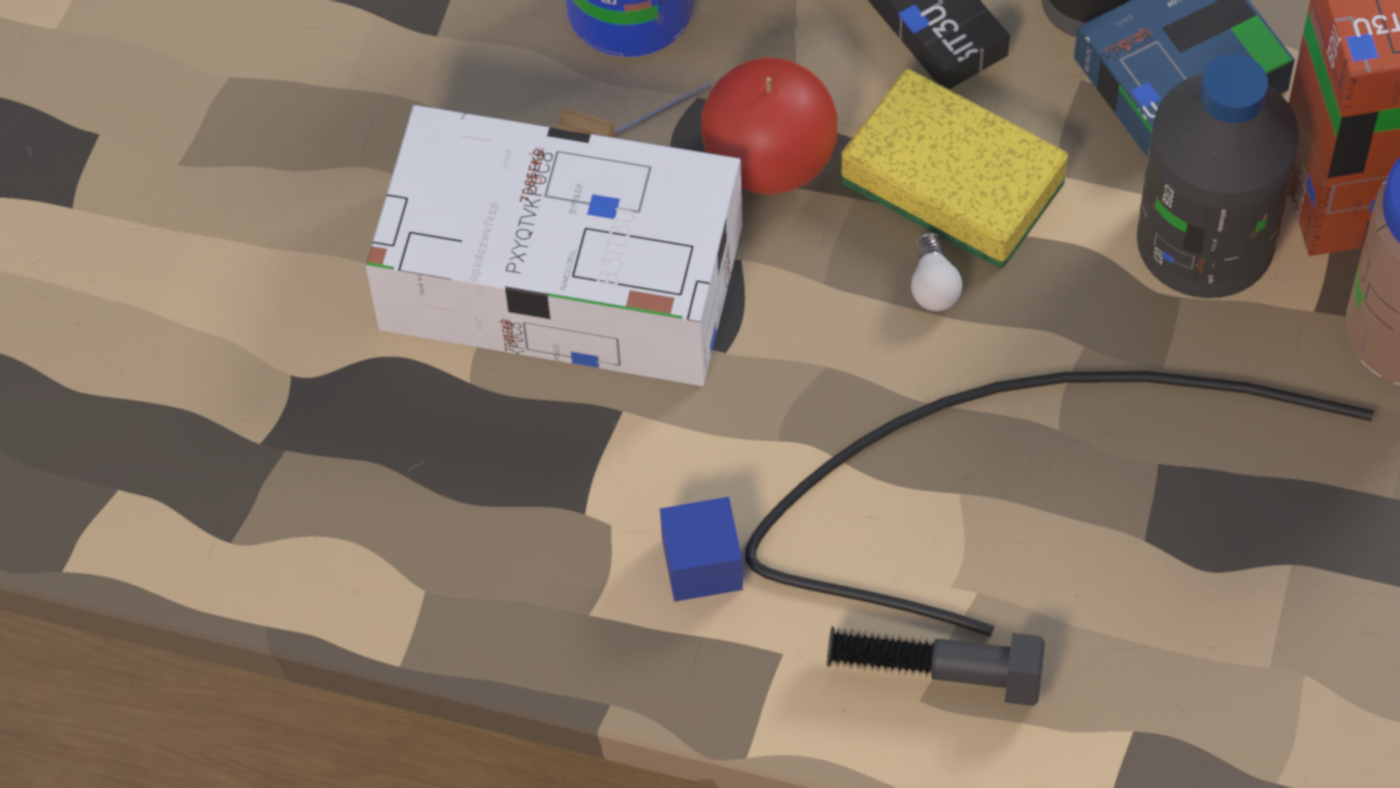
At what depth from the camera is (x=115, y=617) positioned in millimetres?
1728

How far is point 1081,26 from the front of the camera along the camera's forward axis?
6.038 feet

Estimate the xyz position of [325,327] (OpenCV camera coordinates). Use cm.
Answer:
(-18.5, -3.3, 180.0)

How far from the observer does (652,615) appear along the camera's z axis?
1.719 metres

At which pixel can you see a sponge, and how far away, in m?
(954, 168), 1.803 m

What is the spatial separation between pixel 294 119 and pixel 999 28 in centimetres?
36.3

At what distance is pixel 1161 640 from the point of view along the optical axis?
1706 millimetres

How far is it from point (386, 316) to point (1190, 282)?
39.5cm

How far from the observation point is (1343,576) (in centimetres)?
172.0

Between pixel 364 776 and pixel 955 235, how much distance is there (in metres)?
0.821

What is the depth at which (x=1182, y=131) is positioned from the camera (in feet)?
5.613

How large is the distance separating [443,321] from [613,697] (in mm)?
211

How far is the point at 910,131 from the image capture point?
1.814m

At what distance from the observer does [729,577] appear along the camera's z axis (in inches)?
67.32

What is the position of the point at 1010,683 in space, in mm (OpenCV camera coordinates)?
(143, 133, 1670)

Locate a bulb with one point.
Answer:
[934, 276]
